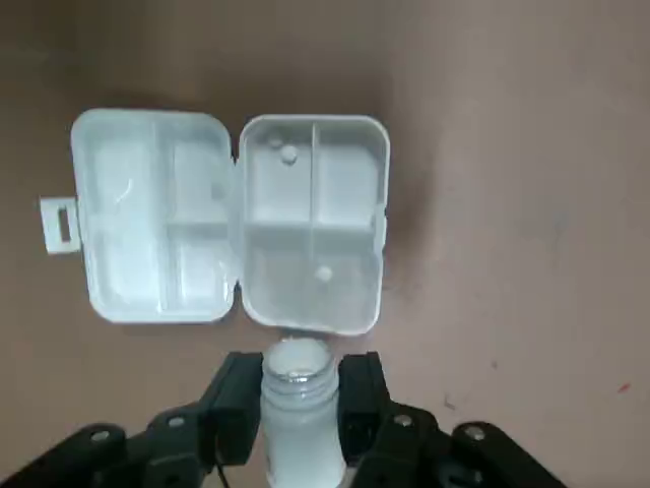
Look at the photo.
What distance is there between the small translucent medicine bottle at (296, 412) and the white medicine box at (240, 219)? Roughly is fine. 4 inches
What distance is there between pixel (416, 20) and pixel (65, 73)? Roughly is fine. 7 inches
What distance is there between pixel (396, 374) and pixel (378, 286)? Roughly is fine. 3 inches
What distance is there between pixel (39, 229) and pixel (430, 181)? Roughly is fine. 9 inches
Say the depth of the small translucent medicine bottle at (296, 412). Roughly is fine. 5 inches
